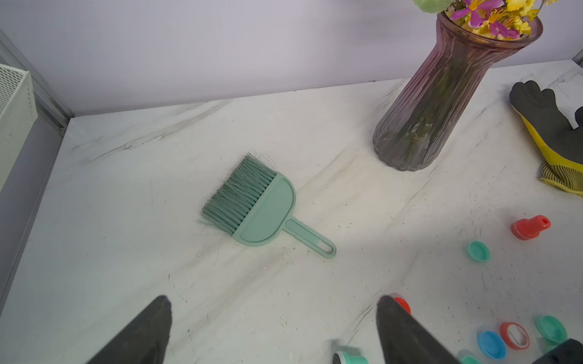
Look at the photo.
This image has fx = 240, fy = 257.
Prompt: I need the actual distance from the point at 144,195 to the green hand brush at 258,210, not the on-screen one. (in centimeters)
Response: 18.3

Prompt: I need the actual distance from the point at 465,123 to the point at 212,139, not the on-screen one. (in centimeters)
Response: 48.1

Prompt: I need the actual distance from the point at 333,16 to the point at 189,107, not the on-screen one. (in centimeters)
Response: 31.2

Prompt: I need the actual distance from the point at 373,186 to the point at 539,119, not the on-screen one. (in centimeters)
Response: 34.4

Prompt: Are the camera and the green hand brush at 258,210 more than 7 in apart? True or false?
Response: true

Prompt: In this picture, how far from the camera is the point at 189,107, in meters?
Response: 0.465

